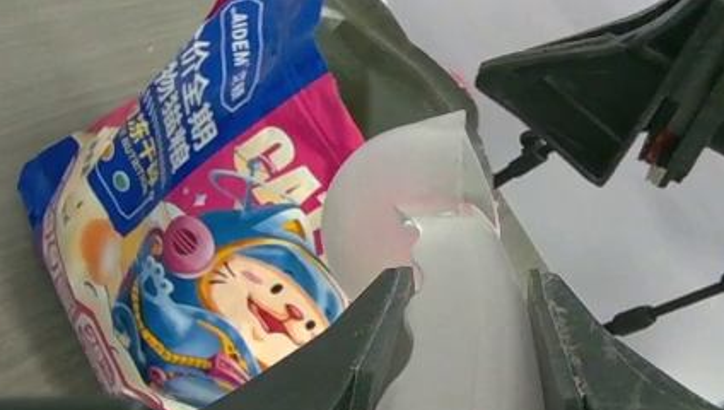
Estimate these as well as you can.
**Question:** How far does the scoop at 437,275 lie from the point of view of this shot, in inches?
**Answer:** 5.6 inches

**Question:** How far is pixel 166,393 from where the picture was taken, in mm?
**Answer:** 453 millimeters

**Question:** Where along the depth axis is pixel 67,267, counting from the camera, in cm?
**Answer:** 48.6 centimeters

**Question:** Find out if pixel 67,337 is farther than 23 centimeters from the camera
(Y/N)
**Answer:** Y

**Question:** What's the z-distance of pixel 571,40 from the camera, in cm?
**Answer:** 35.0 centimeters

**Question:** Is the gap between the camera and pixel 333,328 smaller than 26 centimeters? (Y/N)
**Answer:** Y

